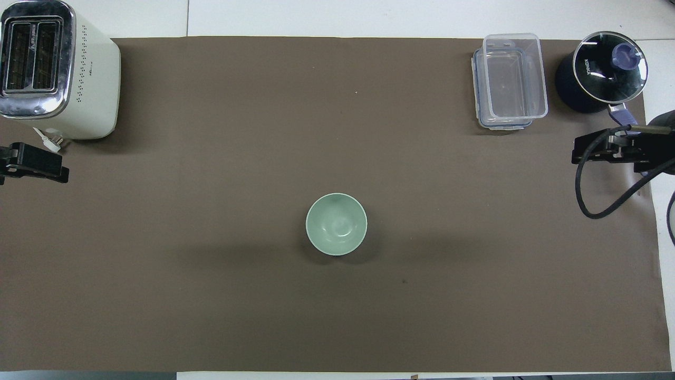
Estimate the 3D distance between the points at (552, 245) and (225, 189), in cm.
77.9
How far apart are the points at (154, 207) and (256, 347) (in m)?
0.400
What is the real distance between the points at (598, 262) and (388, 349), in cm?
53.0
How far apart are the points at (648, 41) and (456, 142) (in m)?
0.548
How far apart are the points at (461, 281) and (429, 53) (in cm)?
55.5
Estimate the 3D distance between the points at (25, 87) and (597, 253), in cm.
129.1
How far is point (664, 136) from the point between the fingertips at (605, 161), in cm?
15.1
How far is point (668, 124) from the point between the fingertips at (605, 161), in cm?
15.4
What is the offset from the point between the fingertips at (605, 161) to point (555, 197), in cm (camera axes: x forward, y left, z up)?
31.4, -11.4, -5.9
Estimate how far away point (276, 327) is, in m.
0.822
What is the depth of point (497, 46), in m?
0.890
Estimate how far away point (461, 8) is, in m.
0.916
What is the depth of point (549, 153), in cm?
87.3
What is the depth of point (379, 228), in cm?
84.8
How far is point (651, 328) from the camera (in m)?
0.818
